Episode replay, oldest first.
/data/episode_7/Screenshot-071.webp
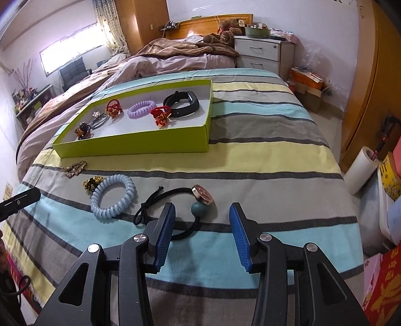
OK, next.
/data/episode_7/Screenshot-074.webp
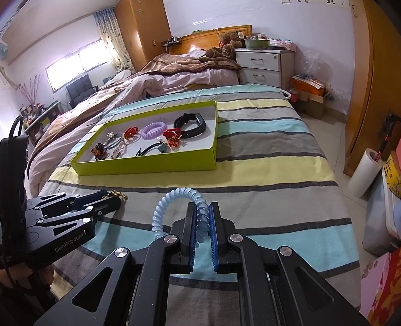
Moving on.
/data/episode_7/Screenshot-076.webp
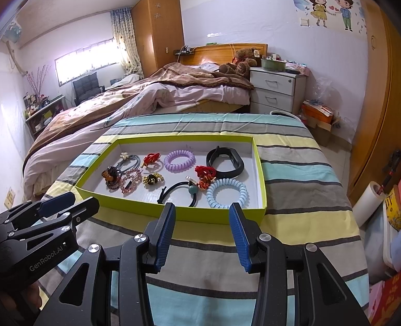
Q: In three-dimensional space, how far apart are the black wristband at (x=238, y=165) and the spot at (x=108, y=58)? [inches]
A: Roughly 124.0 inches
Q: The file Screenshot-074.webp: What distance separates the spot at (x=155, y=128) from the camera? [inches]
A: Roughly 12.5 inches
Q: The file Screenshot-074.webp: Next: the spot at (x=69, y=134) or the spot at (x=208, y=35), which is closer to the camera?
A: The spot at (x=69, y=134)
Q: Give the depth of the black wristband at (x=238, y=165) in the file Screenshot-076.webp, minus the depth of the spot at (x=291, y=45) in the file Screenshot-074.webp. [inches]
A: -28.3 inches
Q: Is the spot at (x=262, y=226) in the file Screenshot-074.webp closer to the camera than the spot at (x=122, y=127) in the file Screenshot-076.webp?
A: Yes
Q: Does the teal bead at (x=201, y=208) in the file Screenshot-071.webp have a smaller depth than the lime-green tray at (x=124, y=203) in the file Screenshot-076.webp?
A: Yes
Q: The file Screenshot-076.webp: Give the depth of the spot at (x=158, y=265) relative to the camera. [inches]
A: Roughly 2.6 inches
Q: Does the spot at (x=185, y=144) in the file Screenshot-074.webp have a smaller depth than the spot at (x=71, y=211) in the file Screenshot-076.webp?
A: No
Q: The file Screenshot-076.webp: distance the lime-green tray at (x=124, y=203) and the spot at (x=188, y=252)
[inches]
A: Roughly 3.9 inches
